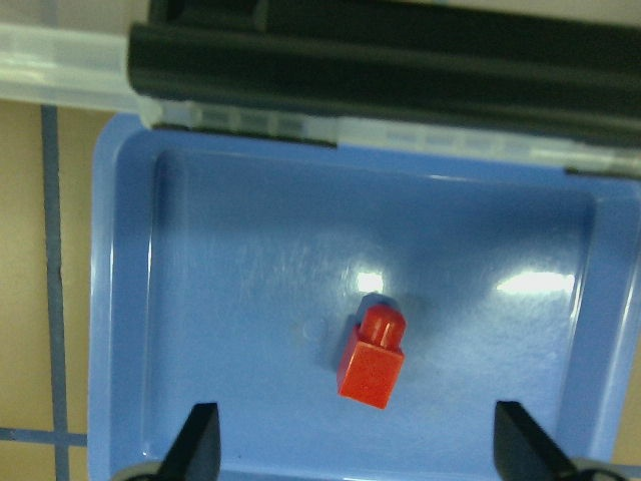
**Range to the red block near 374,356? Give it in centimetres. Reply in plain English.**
The red block near 374,356 sits 27.9 centimetres from the camera.

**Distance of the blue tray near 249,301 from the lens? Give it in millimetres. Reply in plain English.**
The blue tray near 249,301 lies at roughly 306 millimetres from the camera.

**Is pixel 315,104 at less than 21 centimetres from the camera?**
Yes

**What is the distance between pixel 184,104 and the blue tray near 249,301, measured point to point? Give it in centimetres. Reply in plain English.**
Pixel 184,104 and the blue tray near 249,301 are 19.7 centimetres apart.

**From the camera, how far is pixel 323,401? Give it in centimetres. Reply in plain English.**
The distance from the camera to pixel 323,401 is 31.6 centimetres.

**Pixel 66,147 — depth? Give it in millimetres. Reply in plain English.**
Pixel 66,147 has a depth from the camera of 292 millimetres.

